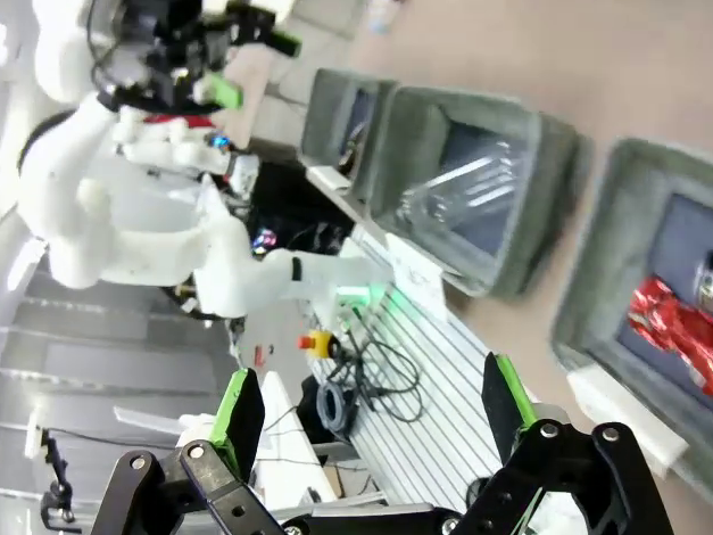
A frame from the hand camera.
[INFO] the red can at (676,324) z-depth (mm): 282
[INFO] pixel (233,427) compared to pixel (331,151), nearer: pixel (233,427)
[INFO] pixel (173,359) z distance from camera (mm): 4048
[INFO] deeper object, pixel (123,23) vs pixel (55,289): pixel (55,289)
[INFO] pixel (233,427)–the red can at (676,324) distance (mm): 357
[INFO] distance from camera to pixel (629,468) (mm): 76
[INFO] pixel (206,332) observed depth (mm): 4716
